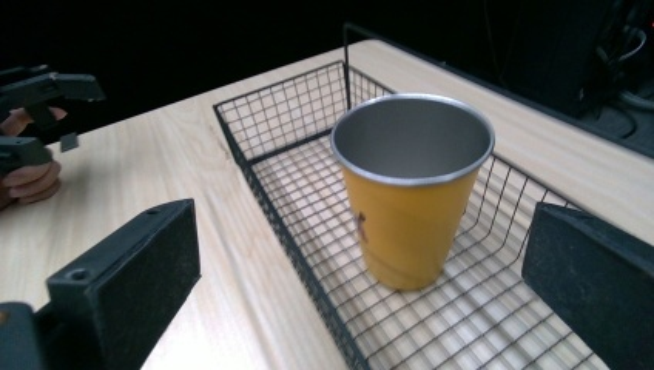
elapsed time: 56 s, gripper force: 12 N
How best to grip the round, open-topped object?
Gently by its sides, keeping it upright
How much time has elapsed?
56 s
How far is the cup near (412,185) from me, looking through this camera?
151 millimeters
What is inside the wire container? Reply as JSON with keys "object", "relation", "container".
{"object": "yellow cup", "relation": "in", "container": "wire basket"}
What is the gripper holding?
Nothing
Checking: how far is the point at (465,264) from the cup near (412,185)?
128 millimeters
